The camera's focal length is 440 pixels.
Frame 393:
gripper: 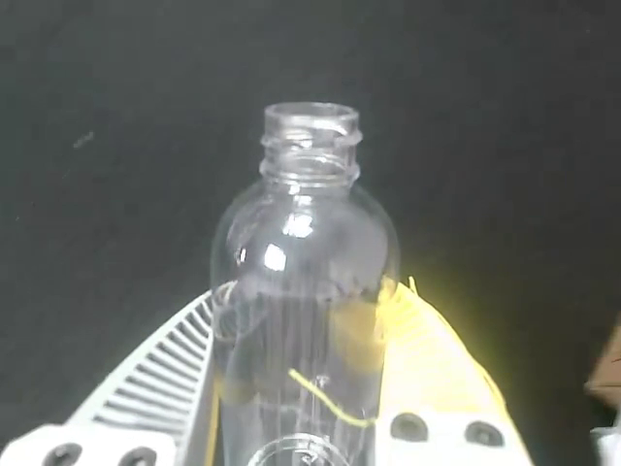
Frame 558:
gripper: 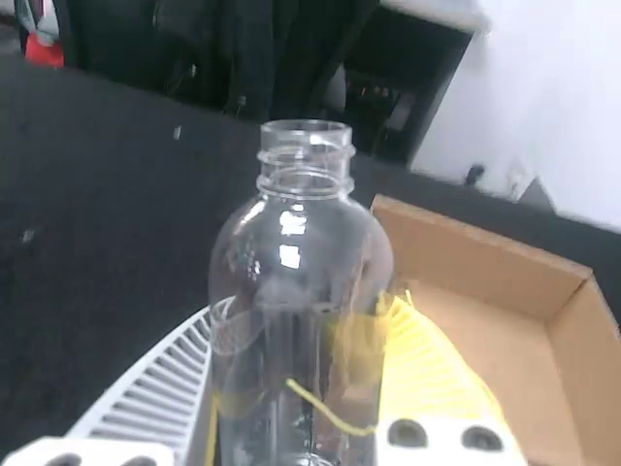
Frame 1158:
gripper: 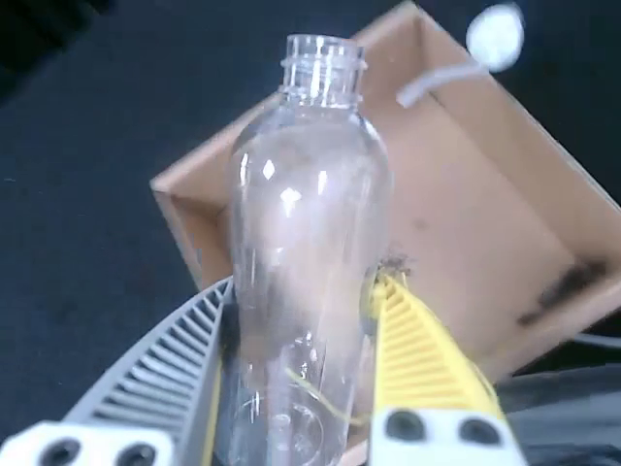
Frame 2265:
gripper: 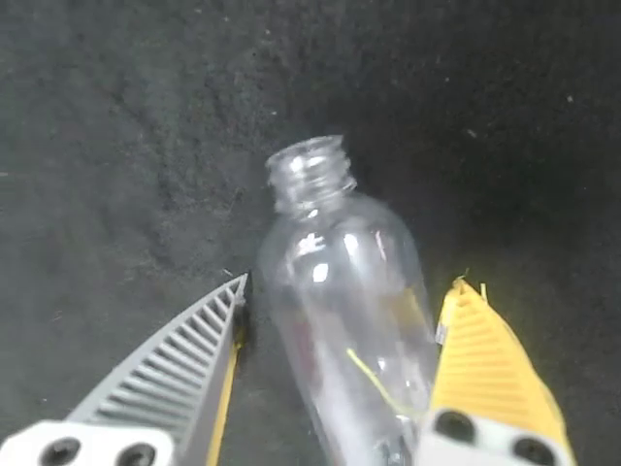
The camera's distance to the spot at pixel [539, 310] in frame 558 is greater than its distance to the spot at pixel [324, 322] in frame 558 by 276 millimetres.
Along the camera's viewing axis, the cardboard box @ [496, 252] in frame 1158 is 250 millimetres out.
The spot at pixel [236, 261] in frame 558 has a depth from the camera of 91 millimetres.
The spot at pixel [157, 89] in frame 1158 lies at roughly 428 millimetres from the camera.
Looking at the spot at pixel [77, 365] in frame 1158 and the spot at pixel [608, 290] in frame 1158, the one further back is the spot at pixel [77, 365] in frame 1158.
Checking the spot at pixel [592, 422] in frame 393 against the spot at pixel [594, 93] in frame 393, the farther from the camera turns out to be the spot at pixel [594, 93] in frame 393.
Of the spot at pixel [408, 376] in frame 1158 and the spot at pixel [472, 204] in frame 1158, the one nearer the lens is the spot at pixel [408, 376] in frame 1158.
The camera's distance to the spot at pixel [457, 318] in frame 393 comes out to 272 millimetres.
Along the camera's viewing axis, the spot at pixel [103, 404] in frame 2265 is 83 millimetres out.
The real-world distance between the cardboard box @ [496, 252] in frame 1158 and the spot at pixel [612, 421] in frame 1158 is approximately 97 millimetres.
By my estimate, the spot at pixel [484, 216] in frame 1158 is 261 millimetres from the camera.
